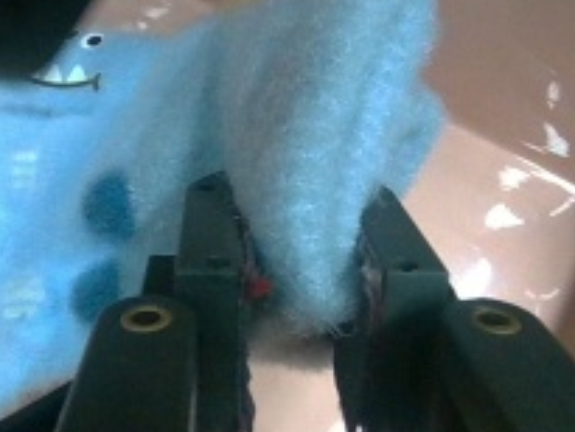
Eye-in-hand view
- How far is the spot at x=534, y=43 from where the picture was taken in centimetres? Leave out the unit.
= 13
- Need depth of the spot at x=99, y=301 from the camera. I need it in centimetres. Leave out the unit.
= 10
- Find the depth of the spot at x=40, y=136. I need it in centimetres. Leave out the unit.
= 12
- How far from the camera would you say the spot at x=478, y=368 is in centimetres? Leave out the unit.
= 6
